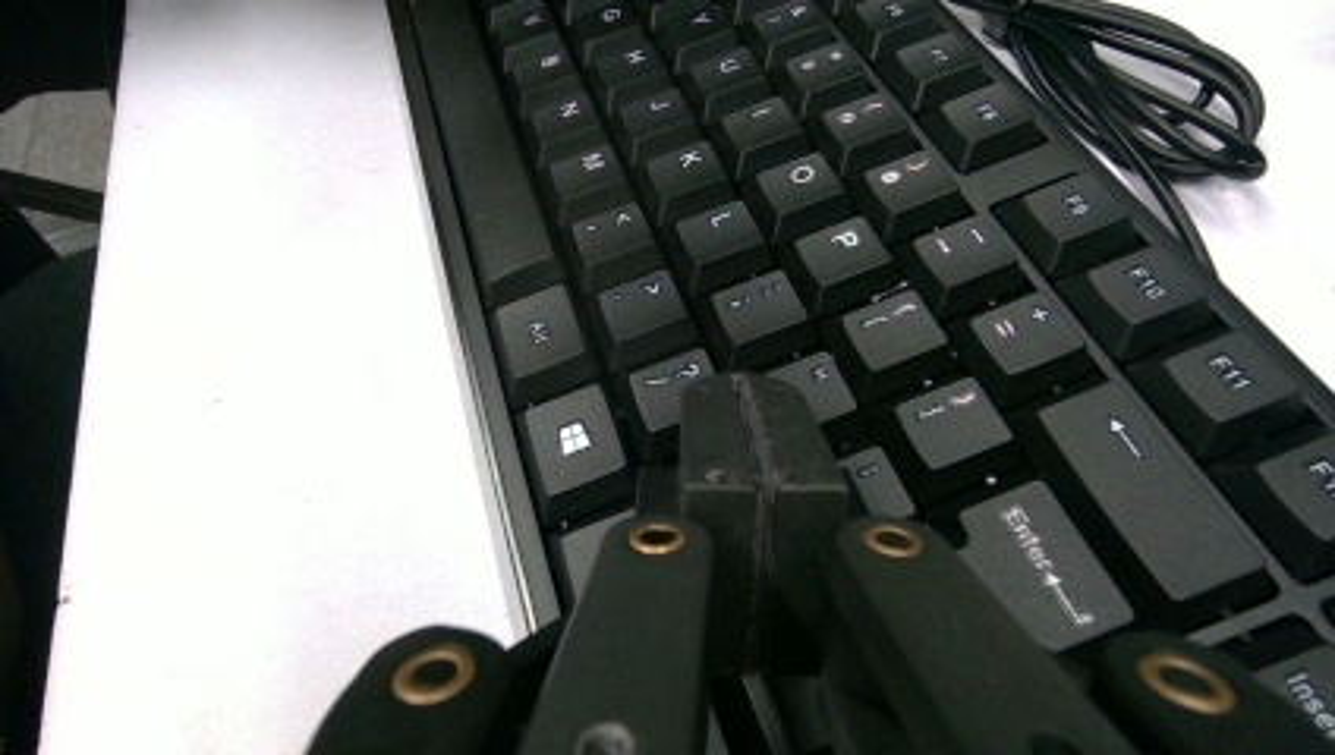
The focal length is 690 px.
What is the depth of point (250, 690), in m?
0.118
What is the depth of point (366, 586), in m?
0.125
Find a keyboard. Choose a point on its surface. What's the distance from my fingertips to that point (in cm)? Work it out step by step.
Where the fingertips would meet: at (721, 417), depth: about 11.2 cm
Keyboard: at (757, 184), depth: about 13.8 cm
Forward = object depth - fingertip depth = 13.8 - 11.2 = 2.6 cm
Right of the fingertips: about 0.9 cm
Down from the fingertips: about -4.6 cm
Total distance = sqrt(forward^2 + right^2 + down^2) = sqrt(2.6^2 + 0.9^2 + (-4.6)^2) = 5.4 cm
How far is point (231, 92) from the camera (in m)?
0.209
